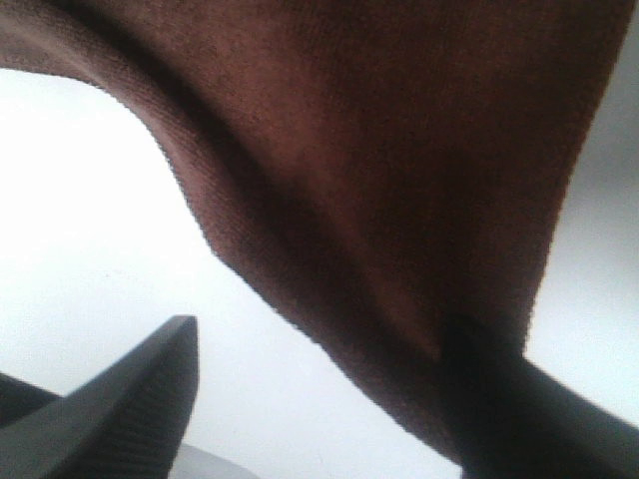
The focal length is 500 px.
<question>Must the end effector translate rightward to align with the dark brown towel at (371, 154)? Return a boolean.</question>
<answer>True</answer>
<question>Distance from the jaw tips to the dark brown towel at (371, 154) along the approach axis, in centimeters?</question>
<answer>1.8 centimeters.</answer>
